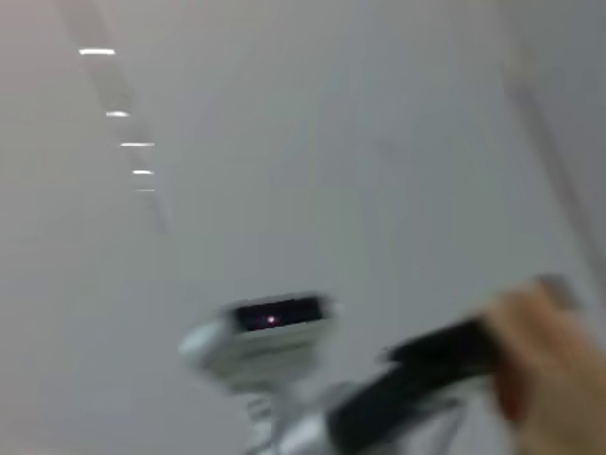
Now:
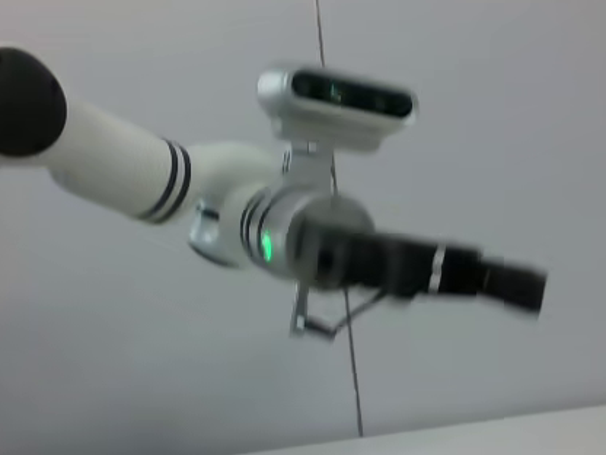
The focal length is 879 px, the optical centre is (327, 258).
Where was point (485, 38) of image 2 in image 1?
[355, 220]
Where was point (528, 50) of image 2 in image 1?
[397, 221]
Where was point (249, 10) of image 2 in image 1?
[126, 248]
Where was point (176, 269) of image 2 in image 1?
out of view
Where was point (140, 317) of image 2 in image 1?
out of view
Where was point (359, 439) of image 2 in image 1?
out of view
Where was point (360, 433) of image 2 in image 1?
out of view
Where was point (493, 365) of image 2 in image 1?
out of view
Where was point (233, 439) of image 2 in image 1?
out of view
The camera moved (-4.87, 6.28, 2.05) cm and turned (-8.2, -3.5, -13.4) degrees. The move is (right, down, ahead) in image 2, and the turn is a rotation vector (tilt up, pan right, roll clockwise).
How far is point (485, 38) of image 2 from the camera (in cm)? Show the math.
In image 1: (355, 220)
Lens distortion: small
With the camera's turn undone = (355, 220) rotated by (8.2, 3.5, 13.4) degrees = (432, 107)
Disparity in y = 107 - 38 = 69 px
Pixels from centre = 107 - 258 = -151 px
Depth = (focal length * move down - pixels from centre * move ahead) / disparity = (879 * 6.28 - (-151) * 2.05) / 69 = (5520.12 - (-309.55)) / 69 = 5829.67 / 69 = 84.5 cm
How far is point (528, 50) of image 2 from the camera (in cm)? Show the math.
In image 1: (397, 221)
Lens distortion: small
With the camera's turn undone = (397, 221) rotated by (8.2, 3.5, 13.4) degrees = (474, 118)
Disparity in y = 118 - 50 = 68 px
Pixels from centre = 118 - 258 = -140 px
Depth = (focal length * move down - pixels from centre * move ahead) / disparity = (879 * 6.28 - (-140) * 2.05) / 68 = (5520.12 - (-287)) / 68 = 5807.12 / 68 = 85.4 cm
